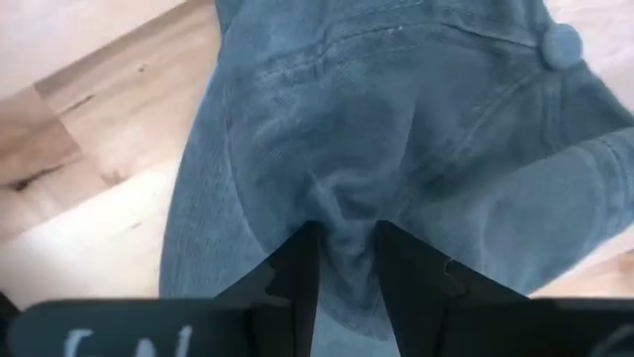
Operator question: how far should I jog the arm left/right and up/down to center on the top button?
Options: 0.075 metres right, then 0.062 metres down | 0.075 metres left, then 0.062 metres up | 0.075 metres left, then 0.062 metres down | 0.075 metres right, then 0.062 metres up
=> 0.075 metres right, then 0.062 metres up
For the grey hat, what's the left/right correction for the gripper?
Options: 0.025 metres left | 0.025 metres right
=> 0.025 metres right
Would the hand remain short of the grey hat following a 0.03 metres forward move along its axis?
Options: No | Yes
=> No
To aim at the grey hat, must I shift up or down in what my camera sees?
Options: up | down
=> up
